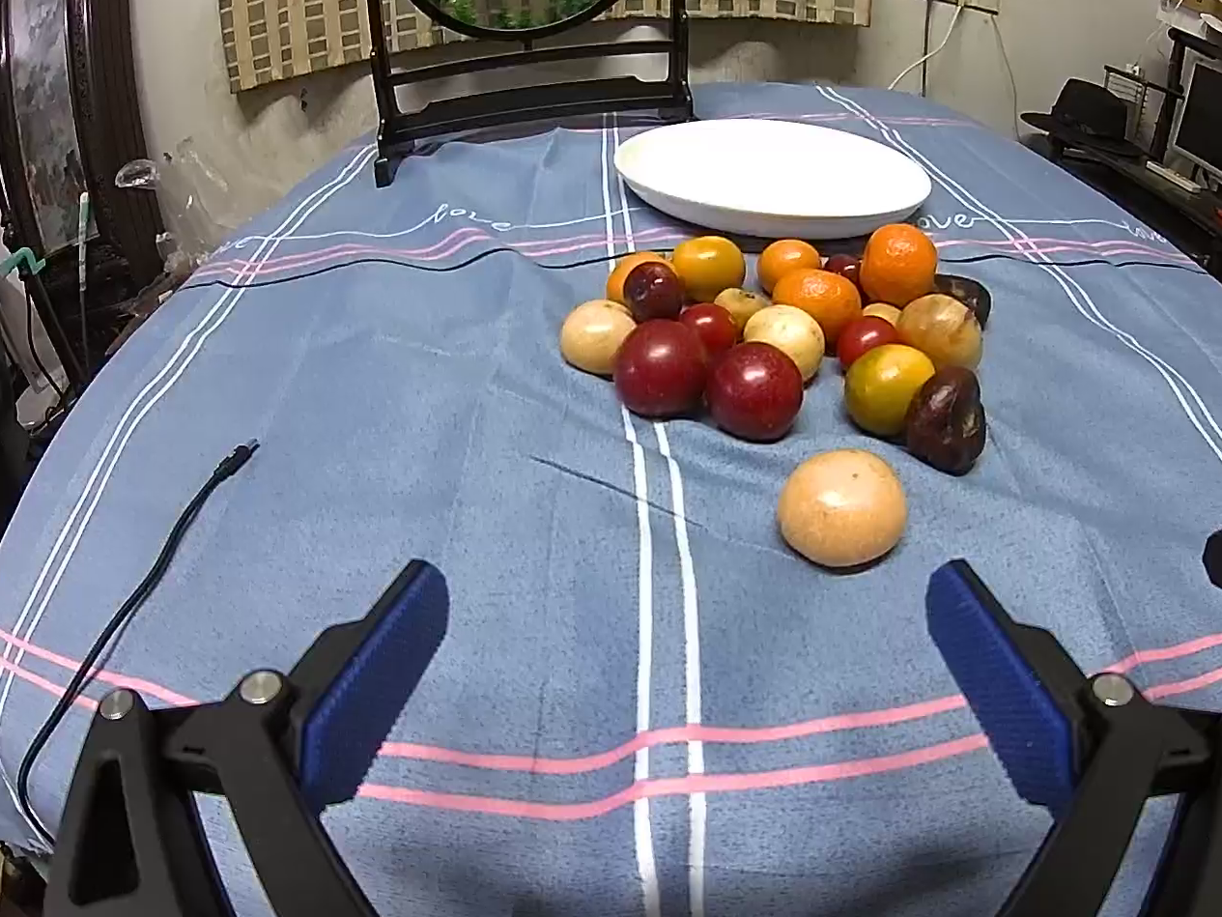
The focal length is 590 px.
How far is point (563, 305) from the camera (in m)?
0.325
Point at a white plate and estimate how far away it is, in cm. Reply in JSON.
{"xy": [768, 180], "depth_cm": 47.9}
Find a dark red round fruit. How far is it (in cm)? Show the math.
Location: (757, 385)
Edge pixels: (739, 437), (770, 345)
Apparent span = √((770 − 739)² + (437 − 345)²) = 97 px
Real span ≈ 3.9 cm
Depth = focal length × real span / apparent span = 590 × 3.9 / 97 = 23.7 cm
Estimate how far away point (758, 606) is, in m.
0.175
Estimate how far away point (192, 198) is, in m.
0.845
